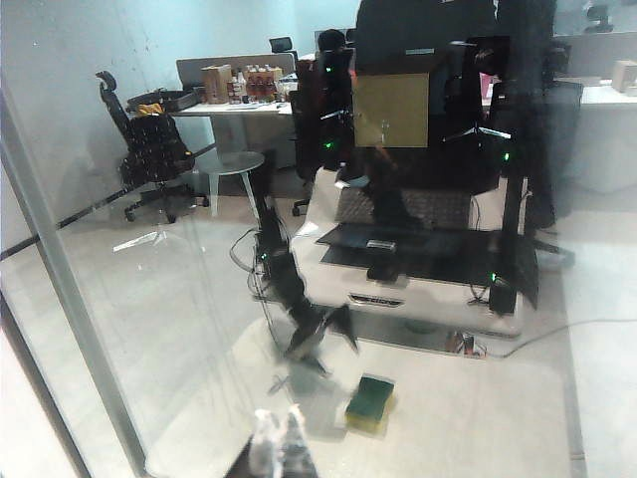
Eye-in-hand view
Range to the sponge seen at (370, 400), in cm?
Looks like 90.3 cm.

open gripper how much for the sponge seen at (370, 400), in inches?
Probably around 2.8 in.

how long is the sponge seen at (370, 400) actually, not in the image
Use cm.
Roughly 11.3 cm.

